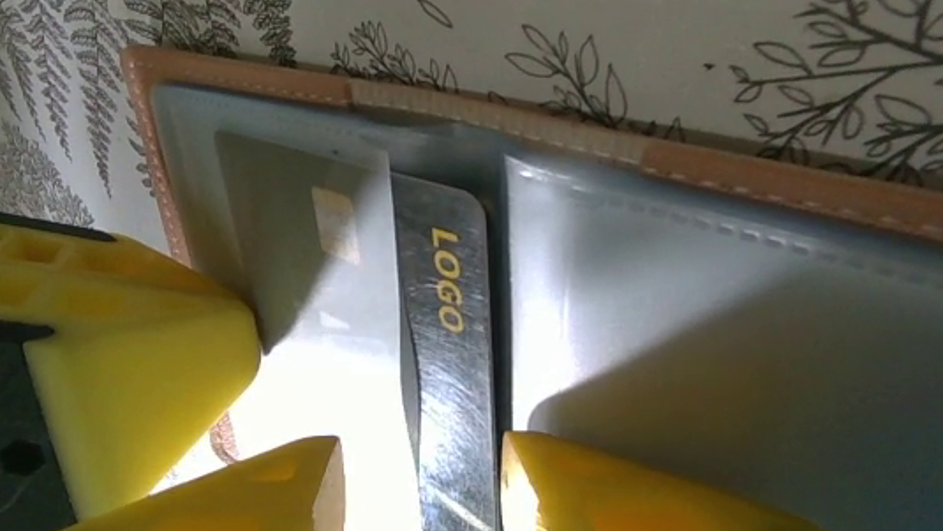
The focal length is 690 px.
Q: how far is the hand from the card @ (446,311) at the finger tips
Roughly is fine.
A: 21 mm.
Q: how far is the hand from the holder @ (764,311) at the finger tips
Roughly is fine.
A: 49 mm.
